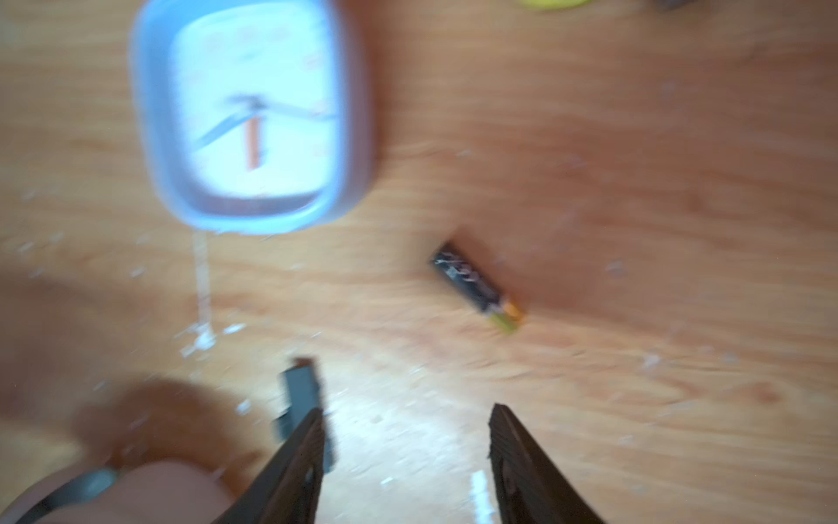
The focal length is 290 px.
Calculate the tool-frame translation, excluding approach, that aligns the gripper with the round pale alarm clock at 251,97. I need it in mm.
left by 68 mm, up by 88 mm
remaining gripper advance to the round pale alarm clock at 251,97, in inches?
2.9 in
